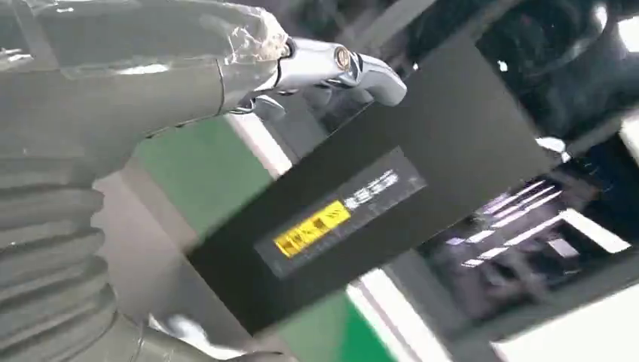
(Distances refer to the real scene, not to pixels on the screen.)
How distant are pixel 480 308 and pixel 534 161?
294.5cm

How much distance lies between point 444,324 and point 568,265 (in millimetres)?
1118

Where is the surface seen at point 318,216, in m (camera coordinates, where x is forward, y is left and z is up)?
(0.360, 0.007, -0.038)

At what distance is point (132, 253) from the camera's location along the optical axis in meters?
0.363

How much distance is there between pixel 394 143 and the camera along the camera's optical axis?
322 millimetres

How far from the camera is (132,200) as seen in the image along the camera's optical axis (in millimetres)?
406

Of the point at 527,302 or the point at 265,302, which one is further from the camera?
the point at 527,302

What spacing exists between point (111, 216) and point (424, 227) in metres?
0.349

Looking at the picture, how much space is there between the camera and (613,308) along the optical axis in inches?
86.51

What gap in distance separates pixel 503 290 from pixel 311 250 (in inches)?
114.07

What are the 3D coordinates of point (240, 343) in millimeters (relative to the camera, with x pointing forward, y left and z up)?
(408, 107, -204)

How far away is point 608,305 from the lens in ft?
7.233

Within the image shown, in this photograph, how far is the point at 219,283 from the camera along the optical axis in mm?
418

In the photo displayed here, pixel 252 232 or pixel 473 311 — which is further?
pixel 473 311

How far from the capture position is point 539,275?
100.15 inches

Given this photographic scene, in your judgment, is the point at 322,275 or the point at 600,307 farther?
the point at 600,307

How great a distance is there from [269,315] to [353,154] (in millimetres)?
235

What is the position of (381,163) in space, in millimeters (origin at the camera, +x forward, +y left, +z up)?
(329, -58, 20)

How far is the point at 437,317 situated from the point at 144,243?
3047mm

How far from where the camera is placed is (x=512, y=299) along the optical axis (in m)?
2.673

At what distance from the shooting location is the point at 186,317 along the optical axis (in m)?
0.371
